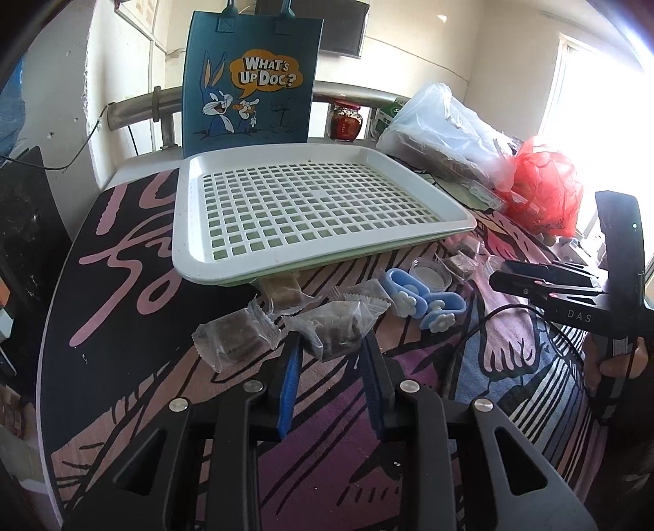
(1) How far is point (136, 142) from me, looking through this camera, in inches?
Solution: 18.7 in
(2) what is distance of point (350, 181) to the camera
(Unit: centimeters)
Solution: 32.9 cm
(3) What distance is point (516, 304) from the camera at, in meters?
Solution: 0.213 m
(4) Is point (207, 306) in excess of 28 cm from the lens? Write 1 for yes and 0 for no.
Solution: 0
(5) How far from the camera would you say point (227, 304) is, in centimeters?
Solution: 16.9 cm
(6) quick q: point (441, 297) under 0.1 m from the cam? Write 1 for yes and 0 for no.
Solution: 0
